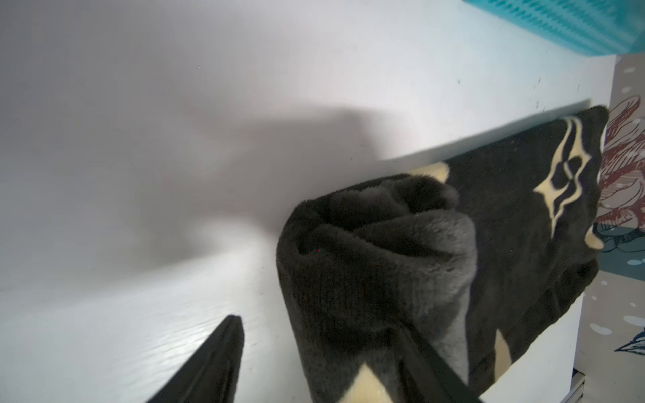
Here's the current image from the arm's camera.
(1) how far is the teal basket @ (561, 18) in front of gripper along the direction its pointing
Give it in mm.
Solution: 181
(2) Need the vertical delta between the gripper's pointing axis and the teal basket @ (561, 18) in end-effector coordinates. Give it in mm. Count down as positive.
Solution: -130
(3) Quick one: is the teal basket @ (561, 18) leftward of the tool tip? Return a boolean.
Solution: false
